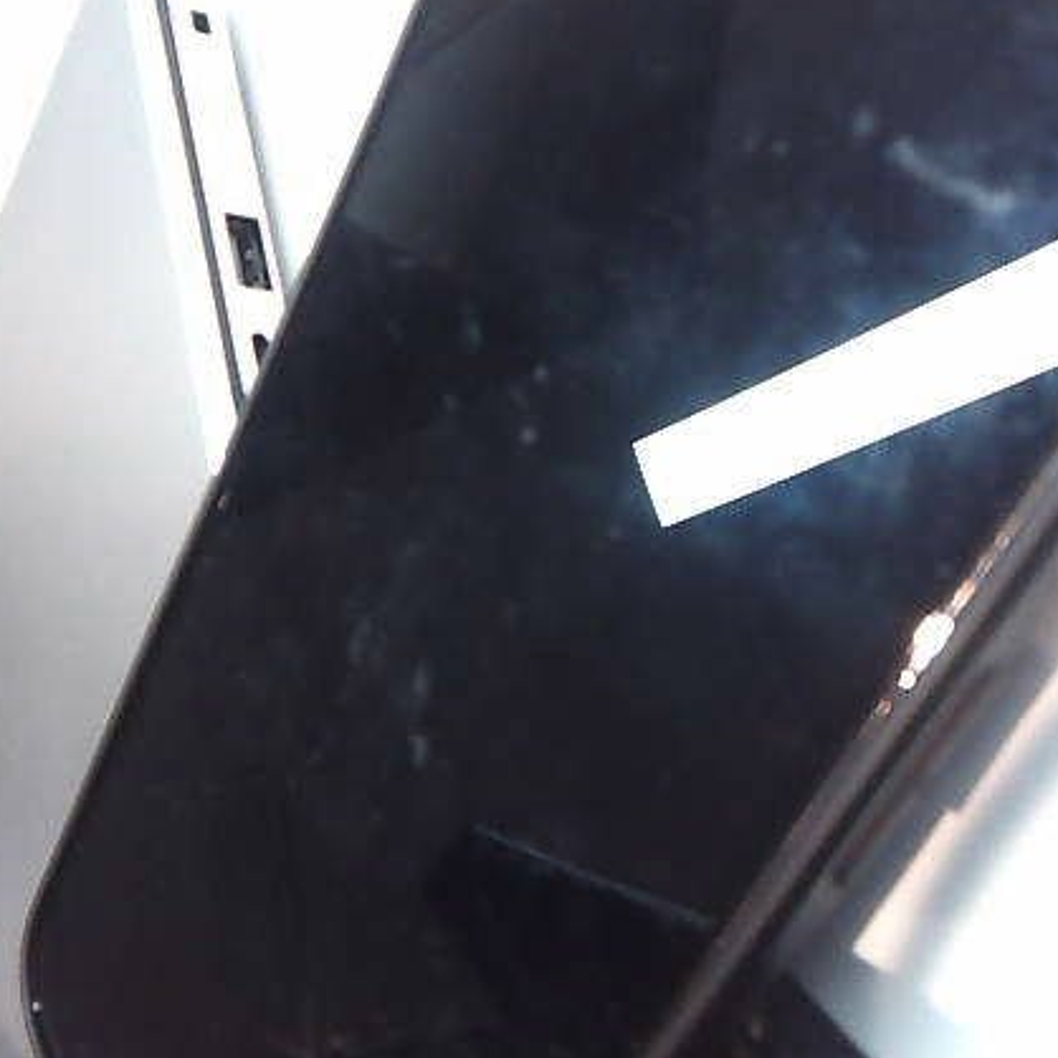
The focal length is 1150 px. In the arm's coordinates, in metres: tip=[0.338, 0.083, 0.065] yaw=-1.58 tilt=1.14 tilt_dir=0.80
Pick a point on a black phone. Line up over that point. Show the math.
Black phone: pixel (591, 522)
Going straight down, the gripper lands at: (414, 924)
Gap right in the image ≈ 0.021 m
Gap up in the image ≈ 0.034 m
Image right, in the arm's axes = (cos(yaw), sin(yaw)) = (cos(-1.58), sin(-1.58)) = (-0.009, -1.000)
Image up, in the arm's axes = (-sin(yaw), cos(yaw)) = (1.000, -0.009)
Move = gap right · image right + gap up · image up = 0.021 · (-0.009, -1.000) + 0.034 · (1.000, -0.009) = (0.034, -0.021) m
New position = tip + move = (0.338, 0.083) + (0.034, -0.021) = (0.372, 0.062) m
Distance to move = √(0.034² + (-0.021)²) = 0.040 m
Lined up already (within 0.02 m)? 0.040 ≥ 0.02, so no
